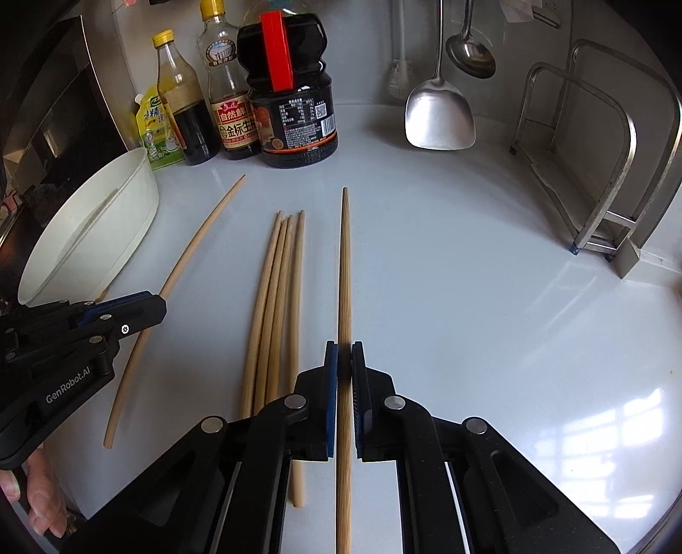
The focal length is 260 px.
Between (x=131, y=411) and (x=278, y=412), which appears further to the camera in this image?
(x=131, y=411)

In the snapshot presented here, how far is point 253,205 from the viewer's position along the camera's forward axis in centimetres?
26.1

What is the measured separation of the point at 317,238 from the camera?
0.736 feet

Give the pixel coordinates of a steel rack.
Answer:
(597,171)

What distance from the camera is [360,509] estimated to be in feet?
0.363

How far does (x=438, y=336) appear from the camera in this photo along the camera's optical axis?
0.548ft

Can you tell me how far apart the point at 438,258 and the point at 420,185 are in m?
0.104

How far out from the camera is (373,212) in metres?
0.238

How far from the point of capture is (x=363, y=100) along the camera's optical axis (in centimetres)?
31.9

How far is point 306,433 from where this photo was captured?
0.221ft

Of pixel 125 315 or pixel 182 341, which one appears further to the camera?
pixel 182 341

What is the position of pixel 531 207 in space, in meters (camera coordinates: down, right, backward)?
(-0.096, 0.220, -0.235)

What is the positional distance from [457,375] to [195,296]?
8.34 inches

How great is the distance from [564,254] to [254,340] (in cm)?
29.9

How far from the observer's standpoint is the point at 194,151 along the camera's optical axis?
1.071 feet

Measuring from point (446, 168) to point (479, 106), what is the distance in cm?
15.4

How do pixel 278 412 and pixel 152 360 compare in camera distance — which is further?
pixel 152 360

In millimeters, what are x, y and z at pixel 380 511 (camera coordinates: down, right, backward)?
(125, 21, -109)
